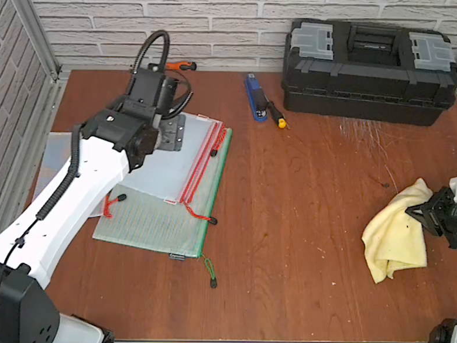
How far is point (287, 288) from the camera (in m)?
0.85
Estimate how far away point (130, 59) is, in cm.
125.2
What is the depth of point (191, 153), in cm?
104.4
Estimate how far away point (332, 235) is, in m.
0.92
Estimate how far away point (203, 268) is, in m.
0.87
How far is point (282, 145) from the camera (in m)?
1.07
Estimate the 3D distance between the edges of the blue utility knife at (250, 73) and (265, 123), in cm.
14.4
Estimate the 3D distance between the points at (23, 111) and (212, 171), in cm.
53.2
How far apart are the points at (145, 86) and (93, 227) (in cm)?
45.8
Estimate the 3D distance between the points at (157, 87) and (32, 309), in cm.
31.7
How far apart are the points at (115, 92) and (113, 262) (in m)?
0.48
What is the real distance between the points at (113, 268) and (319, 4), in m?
0.80
